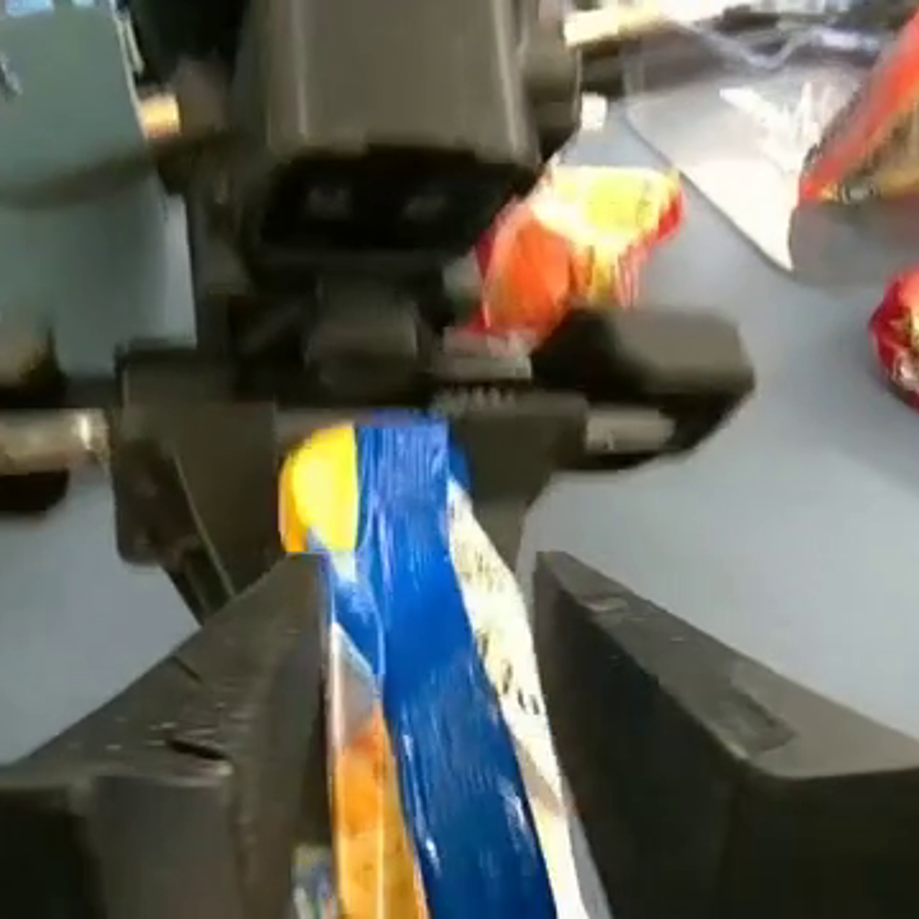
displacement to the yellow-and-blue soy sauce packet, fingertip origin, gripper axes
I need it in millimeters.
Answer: 3mm left, 15mm down, 28mm back
